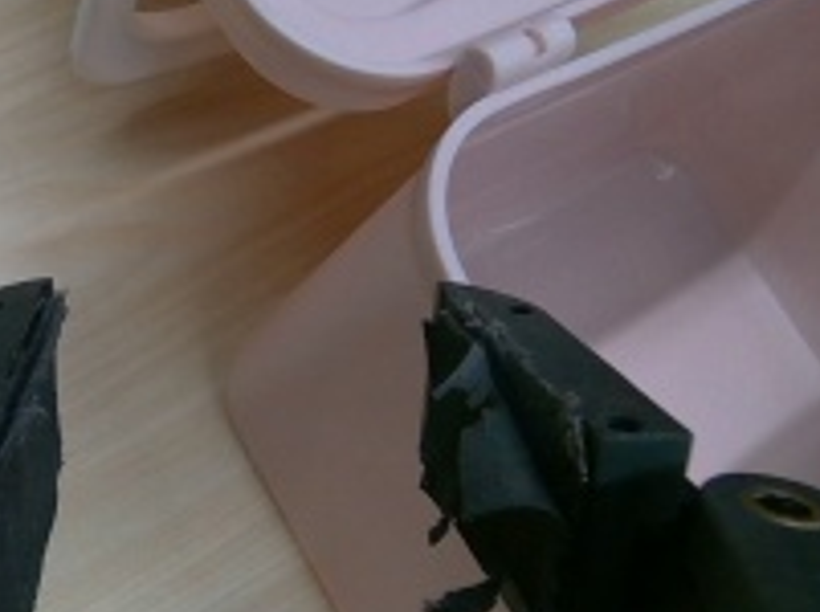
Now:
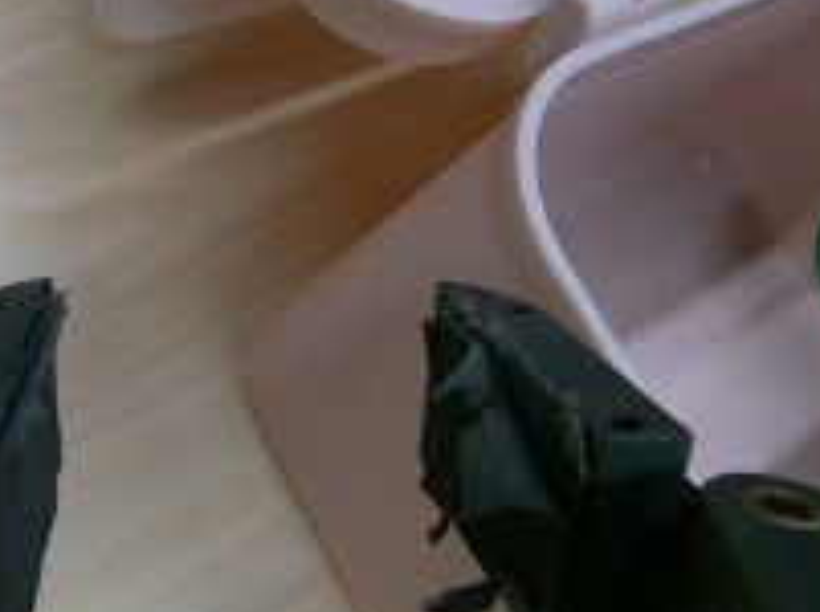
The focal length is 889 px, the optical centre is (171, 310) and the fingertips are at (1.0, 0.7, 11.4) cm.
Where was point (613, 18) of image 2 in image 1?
[519, 69]
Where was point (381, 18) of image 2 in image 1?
[309, 71]
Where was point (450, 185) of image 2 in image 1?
[380, 220]
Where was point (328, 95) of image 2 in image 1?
[290, 128]
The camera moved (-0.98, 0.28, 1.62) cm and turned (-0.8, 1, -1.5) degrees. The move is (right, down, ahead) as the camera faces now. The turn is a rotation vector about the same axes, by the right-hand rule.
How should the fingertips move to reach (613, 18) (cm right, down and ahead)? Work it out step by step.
Match in image 1: (519, 69)
Lens distortion: small
Without the rotation = (519, 69) rotated by (0.8, -1, 1.5) degrees = (509, 66)
Disparity in x = 509 − 613 = -104 px
Pixels from centre = 509 − 171 = 338 px
Depth = (focal length × move right − pixels from centre × move ahead) ÷ disparity = (889 × (-0.98) − 338 × 1.62) ÷ (-104) = (-871.22 − 547.56) ÷ (-104) = -1418.78 ÷ (-104) = 13.6 cm
Right of the camera = (x − centre x) × depth ÷ focal length = (613 − 171) × 13.6 ÷ 889 = 6.8 cm
Down from the camera = (y − centre y) × depth ÷ focal length = (18 − 310) × 13.6 ÷ 889 = -4.5 cm
From the fingertips = (right, down, depth) − fingertips = (6.8, -4.5, 13.6) − (1.0, 0.7, 11.4) = (5.8, -5.2, 2.2) cm
Would closing now pinch that exact spot? no
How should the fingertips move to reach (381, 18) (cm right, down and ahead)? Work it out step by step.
Match in image 1: (309, 71)
Lens distortion: small
Without the rotation = (309, 71) rotated by (0.8, -1, 1.5) degrees = (300, 62)
Disparity in x = 300 − 381 = -81 px
Pixels from centre = 300 − 171 = 129 px
Depth = (focal length × move right − pixels from centre × move ahead) ÷ disparity = (889 × (-0.98) − 129 × 1.62) ÷ (-81) = (-871.22 − 208.98) ÷ (-81) = -1080.2 ÷ (-81) = 13.3 cm
Right of the camera = (x − centre x) × depth ÷ focal length = (381 − 171) × 13.3 ÷ 889 = 3.1 cm
Down from the camera = (y − centre y) × depth ÷ focal length = (18 − 310) × 13.3 ÷ 889 = -4.4 cm
From the fingertips = (right, down, depth) − fingertips = (3.1, -4.4, 13.3) − (1.0, 0.7, 11.4) = (2.1, -5.1, 1.9) cm
Would closing now pinch that exact spot? no
